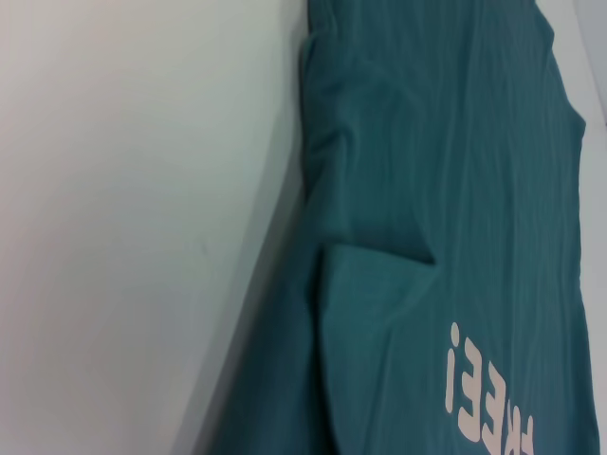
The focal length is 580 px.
In this photo, of the spot at x=230, y=156 and the spot at x=63, y=425, the more distant one is the spot at x=230, y=156.
The nearer to the camera, of the spot at x=469, y=184 and the spot at x=25, y=197, is the spot at x=25, y=197.
The spot at x=263, y=323 appears at a camera distance of 184 mm.
In this image, the depth of the spot at x=85, y=159 is roughly 139 mm.
